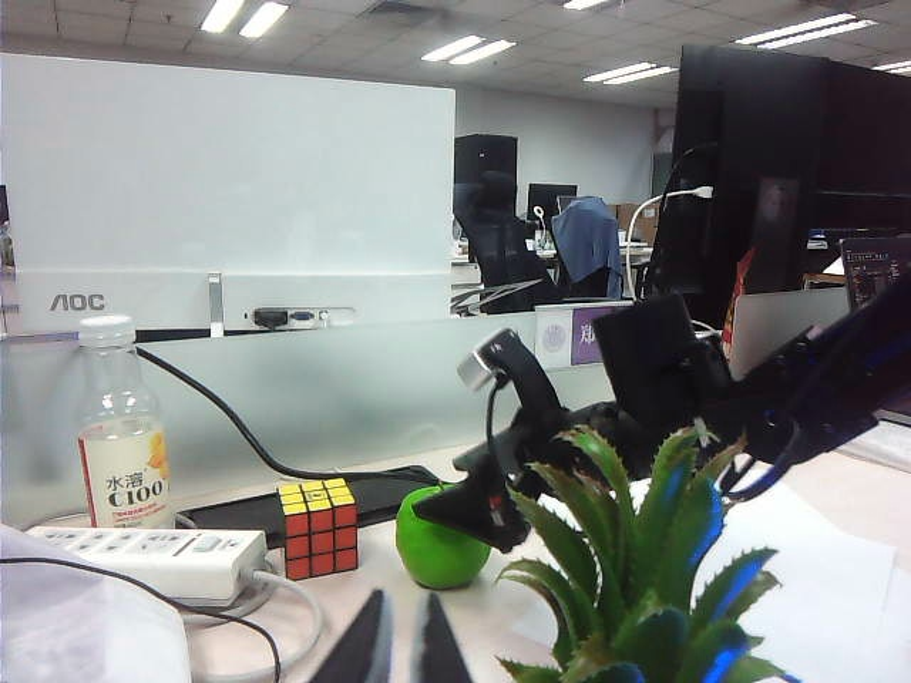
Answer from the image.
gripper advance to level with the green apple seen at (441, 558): 28.2 centimetres.
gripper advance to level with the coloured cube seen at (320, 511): 31.9 centimetres.
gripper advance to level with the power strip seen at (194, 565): 26.0 centimetres.
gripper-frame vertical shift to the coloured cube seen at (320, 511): Down by 28.6 centimetres.
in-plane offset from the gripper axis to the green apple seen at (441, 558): Left by 1.3 centimetres / down by 29.8 centimetres.
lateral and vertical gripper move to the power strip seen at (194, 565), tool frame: Left by 18.7 centimetres / down by 28.1 centimetres.
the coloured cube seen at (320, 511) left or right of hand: Left.
